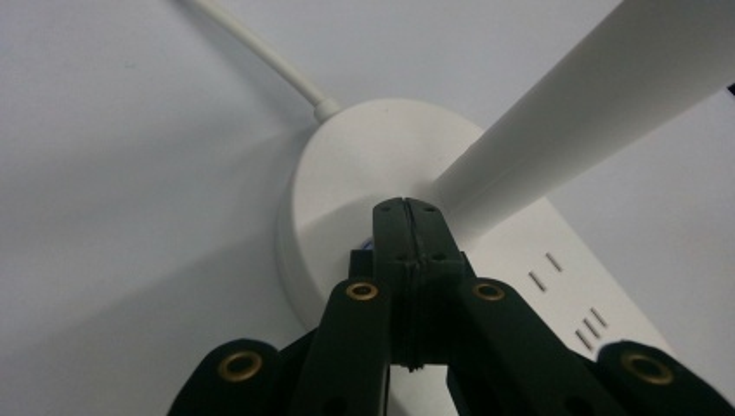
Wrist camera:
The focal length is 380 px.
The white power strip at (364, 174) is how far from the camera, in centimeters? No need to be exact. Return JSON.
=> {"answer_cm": 12}
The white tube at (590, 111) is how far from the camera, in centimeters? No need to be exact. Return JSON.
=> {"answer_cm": 7}
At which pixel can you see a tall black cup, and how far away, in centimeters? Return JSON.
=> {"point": null, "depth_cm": null}
